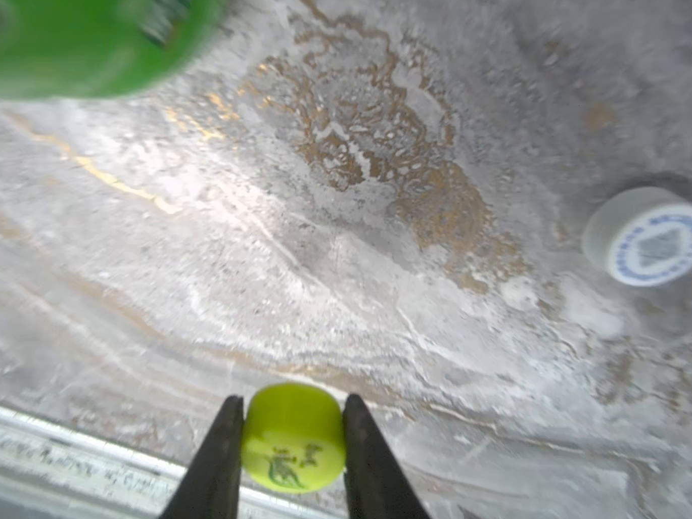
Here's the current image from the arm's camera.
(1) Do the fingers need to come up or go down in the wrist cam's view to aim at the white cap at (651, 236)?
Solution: up
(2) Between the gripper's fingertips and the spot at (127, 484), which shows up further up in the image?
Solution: the gripper's fingertips
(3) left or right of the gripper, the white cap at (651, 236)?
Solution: right
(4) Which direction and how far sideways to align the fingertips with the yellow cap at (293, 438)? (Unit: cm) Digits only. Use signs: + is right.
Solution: -0.1
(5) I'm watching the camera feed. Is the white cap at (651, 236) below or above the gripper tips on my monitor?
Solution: above
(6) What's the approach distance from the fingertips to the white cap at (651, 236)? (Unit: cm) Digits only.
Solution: 3.4
